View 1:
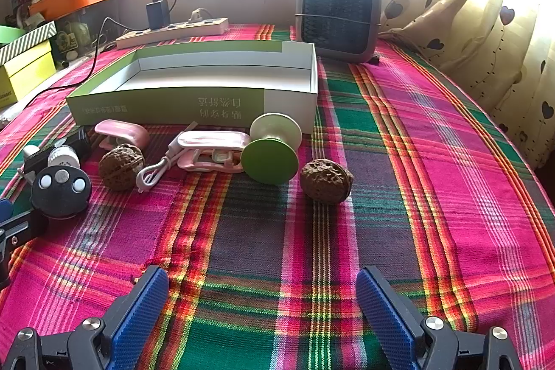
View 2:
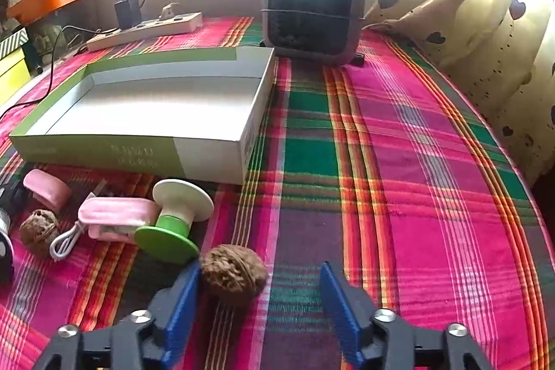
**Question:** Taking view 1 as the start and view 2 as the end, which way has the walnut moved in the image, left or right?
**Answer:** left

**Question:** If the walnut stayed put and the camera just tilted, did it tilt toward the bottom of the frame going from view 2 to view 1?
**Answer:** yes

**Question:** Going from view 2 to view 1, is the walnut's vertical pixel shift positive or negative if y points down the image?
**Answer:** negative

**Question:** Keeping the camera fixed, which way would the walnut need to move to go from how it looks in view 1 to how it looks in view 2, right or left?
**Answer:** left

